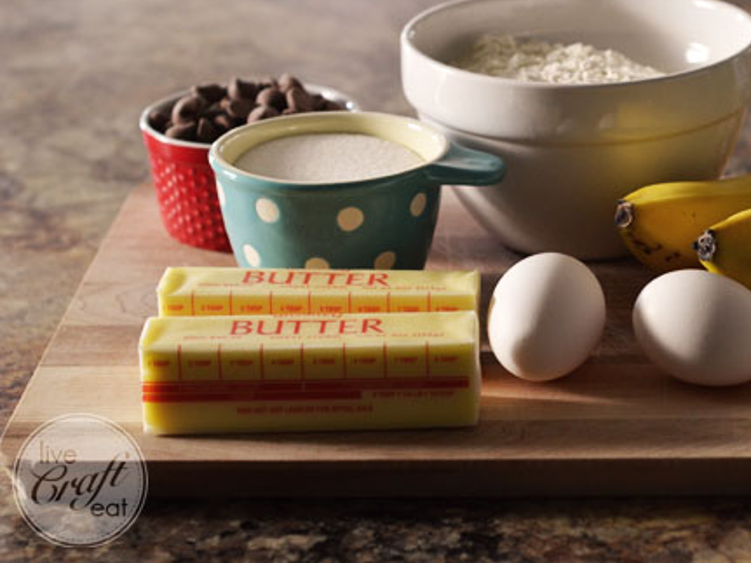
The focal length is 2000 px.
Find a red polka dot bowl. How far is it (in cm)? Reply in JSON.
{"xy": [194, 178], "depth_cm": 86.4}
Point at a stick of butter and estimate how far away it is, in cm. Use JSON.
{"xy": [311, 372], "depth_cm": 71.9}
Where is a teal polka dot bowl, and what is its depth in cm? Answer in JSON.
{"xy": [342, 206], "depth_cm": 78.9}
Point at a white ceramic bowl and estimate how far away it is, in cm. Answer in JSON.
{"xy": [586, 121], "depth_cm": 80.8}
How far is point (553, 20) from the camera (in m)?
0.910
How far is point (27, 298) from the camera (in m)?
0.872
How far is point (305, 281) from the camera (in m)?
0.774
